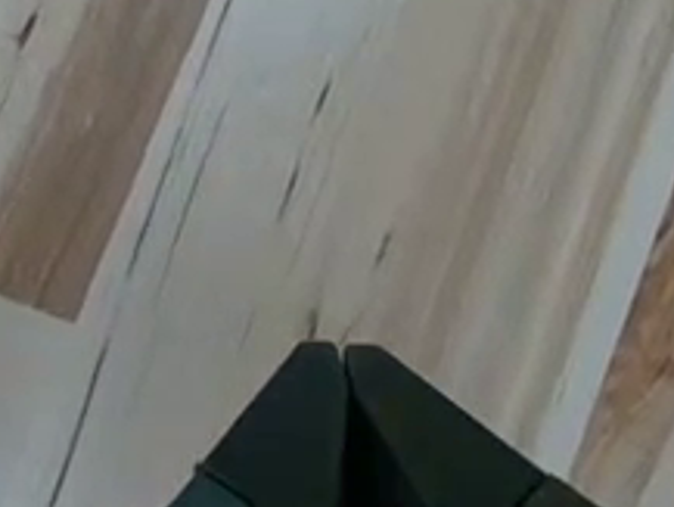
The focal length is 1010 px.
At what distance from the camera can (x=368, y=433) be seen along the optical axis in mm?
85

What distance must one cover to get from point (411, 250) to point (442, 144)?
1.9 centimetres

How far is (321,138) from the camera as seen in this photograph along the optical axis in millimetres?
168

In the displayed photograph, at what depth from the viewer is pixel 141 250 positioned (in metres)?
0.161

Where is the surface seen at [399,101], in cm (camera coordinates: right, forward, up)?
(1.0, 17.1, 2.6)

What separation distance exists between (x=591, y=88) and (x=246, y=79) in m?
0.061

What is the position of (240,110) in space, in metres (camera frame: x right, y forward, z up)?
(-0.016, 0.165, 0.024)

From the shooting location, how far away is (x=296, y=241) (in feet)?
0.547

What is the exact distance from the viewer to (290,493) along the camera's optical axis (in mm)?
71

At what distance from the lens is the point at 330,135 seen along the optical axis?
6.62 inches

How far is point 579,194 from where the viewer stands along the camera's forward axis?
0.178 m

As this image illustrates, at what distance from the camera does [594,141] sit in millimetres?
179

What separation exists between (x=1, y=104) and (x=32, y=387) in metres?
0.045

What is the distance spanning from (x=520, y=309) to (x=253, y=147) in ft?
0.176

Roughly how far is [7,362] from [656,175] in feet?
0.379

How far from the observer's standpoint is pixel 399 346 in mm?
171

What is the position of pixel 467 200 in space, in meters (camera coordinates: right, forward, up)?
(0.022, 0.174, 0.009)

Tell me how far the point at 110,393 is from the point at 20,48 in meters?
0.057
